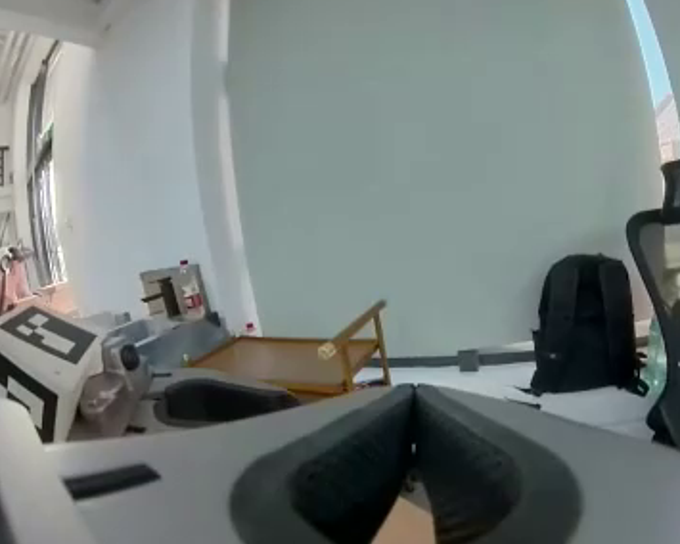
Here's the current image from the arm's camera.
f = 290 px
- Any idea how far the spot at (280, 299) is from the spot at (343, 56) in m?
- 1.11 m
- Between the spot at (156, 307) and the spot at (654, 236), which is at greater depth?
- the spot at (156, 307)
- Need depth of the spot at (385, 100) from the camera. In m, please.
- 0.98 m
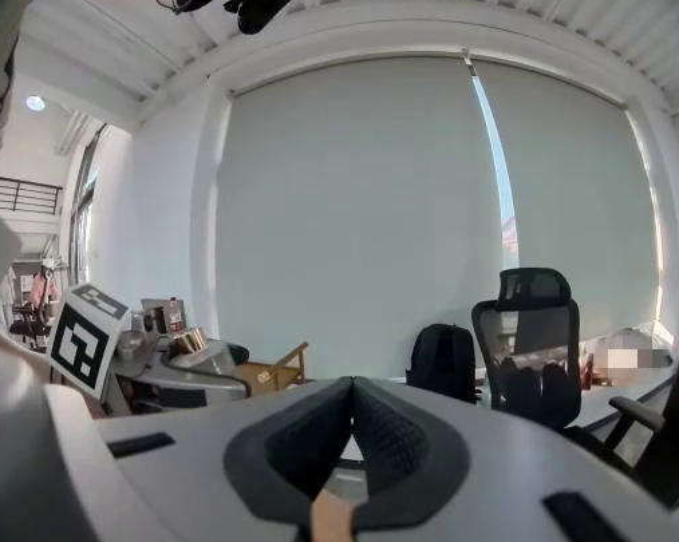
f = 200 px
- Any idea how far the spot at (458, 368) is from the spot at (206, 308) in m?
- 1.51 m
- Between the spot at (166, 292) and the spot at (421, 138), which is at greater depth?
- the spot at (166, 292)
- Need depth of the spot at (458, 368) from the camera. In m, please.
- 0.81 m
